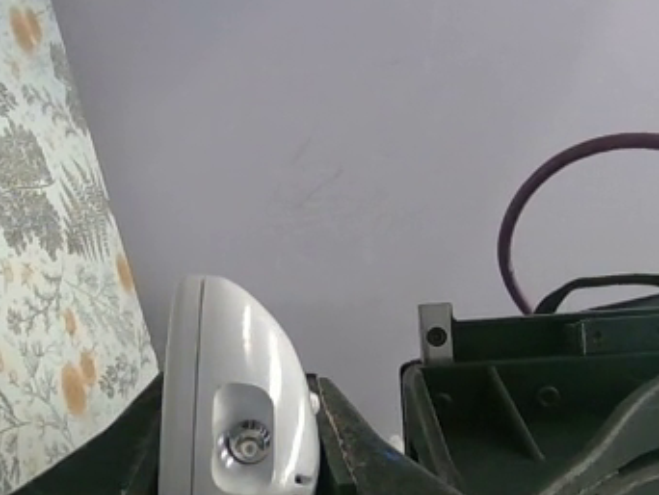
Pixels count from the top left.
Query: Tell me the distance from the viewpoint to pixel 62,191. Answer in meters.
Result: 0.613 m.
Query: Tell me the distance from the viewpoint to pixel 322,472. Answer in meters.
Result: 0.098 m.
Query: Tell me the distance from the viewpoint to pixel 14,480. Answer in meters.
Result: 0.403 m.
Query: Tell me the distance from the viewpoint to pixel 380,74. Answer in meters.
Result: 0.777 m.
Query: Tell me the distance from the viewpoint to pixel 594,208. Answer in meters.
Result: 0.789 m.
